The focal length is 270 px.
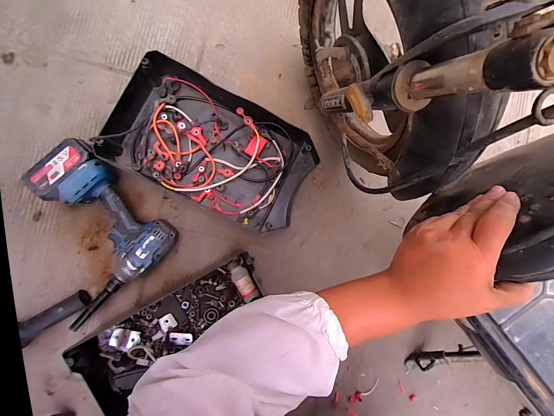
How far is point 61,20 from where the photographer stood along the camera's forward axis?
0.567 metres

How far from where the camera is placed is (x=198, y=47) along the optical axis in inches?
22.47

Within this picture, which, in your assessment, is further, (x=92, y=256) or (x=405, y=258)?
(x=92, y=256)

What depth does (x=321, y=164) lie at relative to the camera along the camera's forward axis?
0.592 m

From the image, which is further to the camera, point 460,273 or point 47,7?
point 47,7

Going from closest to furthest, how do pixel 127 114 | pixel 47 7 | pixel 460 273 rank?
pixel 460 273, pixel 127 114, pixel 47 7

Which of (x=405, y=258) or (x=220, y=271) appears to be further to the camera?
(x=220, y=271)

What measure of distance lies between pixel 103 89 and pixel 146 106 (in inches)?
4.28

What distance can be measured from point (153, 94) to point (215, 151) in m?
0.166

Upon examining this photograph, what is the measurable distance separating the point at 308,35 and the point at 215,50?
0.198 m

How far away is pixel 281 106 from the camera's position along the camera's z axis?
57.7cm

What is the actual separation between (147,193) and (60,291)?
0.810 feet

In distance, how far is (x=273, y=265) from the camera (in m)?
0.567

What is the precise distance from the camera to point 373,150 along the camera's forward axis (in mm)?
403

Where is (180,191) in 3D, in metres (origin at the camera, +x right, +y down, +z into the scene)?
(-0.187, -0.032, 0.531)

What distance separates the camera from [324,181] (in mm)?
588

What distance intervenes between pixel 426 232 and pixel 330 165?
1.182ft

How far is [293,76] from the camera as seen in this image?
59.1 cm

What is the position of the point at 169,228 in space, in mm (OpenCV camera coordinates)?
(-194, 37, 491)

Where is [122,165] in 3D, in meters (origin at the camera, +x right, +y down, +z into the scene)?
(-0.296, -0.082, 0.525)

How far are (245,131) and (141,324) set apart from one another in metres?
0.434

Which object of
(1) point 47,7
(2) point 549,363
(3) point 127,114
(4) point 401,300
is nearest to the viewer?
(4) point 401,300

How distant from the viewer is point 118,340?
19.37 inches
